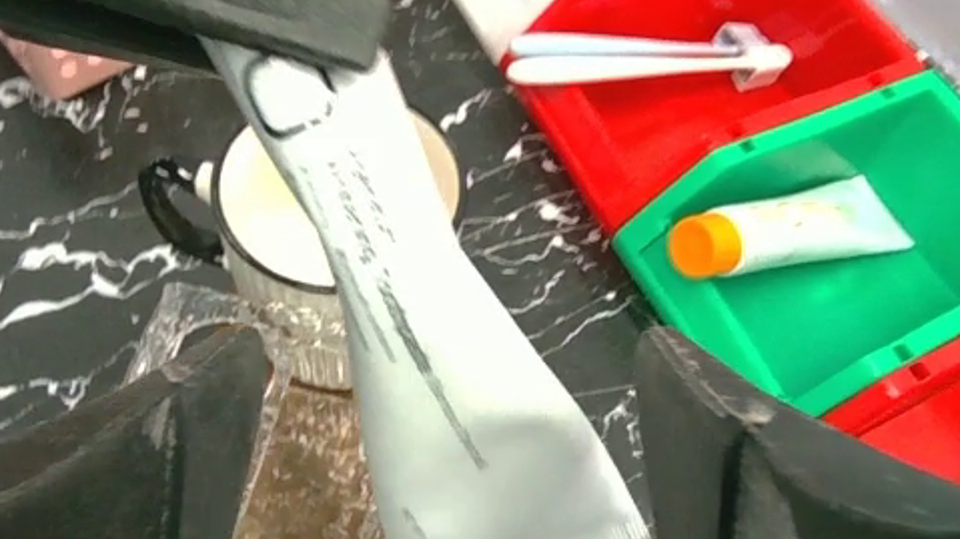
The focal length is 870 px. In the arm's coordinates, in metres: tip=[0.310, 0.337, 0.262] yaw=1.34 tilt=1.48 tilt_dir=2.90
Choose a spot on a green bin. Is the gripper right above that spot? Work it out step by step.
Green bin: at (816, 325)
Spot straight below the gripper: (444, 346)
Error right in the picture ≈ 0.199 m
Error up in the picture ≈ 0.143 m
Picture right, in the arm's axes = (cos(yaw), sin(yaw)) = (cos(1.34), sin(1.34)) = (0.229, 0.973)
Picture up, in the arm's axes = (-sin(yaw), cos(yaw)) = (-0.973, 0.229)
Move = error right × picture right + error up × picture up = 0.199 × (0.229, 0.973) + 0.143 × (-0.973, 0.229) = (-0.094, 0.226) m
Target = tip + move = (0.310, 0.337) + (-0.094, 0.226) = (0.216, 0.563) m
Distance to move = √((-0.094)² + 0.226²) = 0.245 m
Lined up (within 0.02 m)? 0.245 ≥ 0.02, so no
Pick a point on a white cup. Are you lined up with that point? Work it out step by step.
White cup: at (261, 235)
Spot straight below the gripper: (444, 346)
Error right in the picture ≈ -0.057 m
Error up in the picture ≈ 0.099 m
Picture right, in the arm's axes = (cos(yaw), sin(yaw)) = (cos(1.34), sin(1.34)) = (0.229, 0.973)
Picture up, in the arm's axes = (-sin(yaw), cos(yaw)) = (-0.973, 0.229)
Move = error right × picture right + error up × picture up = -0.057 × (0.229, 0.973) + 0.099 × (-0.973, 0.229) = (-0.109, -0.033) m
Target = tip + move = (0.310, 0.337) + (-0.109, -0.033) = (0.201, 0.304) m
Distance to move = √((-0.109)² + (-0.033)²) = 0.114 m
Lined up (within 0.02 m)? 0.114 ≥ 0.02, so no
